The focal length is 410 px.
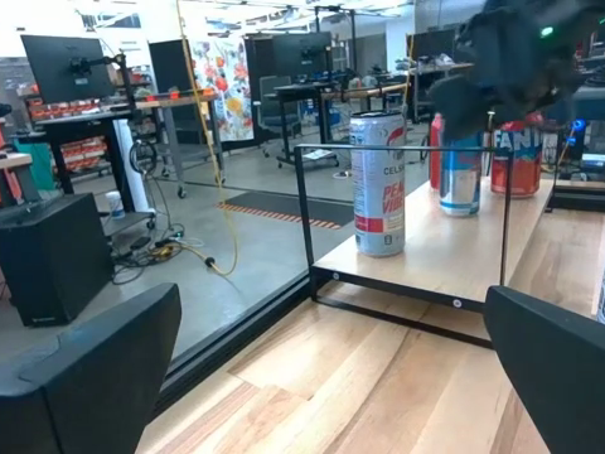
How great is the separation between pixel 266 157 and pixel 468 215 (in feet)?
16.942

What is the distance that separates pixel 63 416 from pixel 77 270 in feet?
7.619

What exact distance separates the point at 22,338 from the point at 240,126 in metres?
4.245

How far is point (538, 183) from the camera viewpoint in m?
0.613

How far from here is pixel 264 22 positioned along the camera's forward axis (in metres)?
4.541

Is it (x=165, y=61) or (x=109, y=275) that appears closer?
(x=109, y=275)

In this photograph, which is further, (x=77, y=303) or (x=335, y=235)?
(x=335, y=235)

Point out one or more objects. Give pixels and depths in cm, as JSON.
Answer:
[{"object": "blue-tab can", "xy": [460, 170], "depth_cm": 54.5}, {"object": "tall white can", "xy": [377, 183], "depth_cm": 42.9}]

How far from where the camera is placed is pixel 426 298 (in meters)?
0.381

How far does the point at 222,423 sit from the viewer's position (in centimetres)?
31.0

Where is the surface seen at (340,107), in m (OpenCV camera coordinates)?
(0.458, -1.422, 4.893)

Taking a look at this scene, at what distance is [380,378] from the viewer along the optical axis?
1.114 feet

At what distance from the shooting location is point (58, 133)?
2.195 m

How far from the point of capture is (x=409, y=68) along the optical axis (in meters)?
4.169

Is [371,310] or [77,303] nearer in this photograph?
[371,310]

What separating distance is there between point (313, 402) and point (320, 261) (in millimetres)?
174

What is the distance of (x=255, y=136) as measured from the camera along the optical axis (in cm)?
589.9

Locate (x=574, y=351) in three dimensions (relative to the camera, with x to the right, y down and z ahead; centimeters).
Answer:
(5.2, 2.4, 7.8)
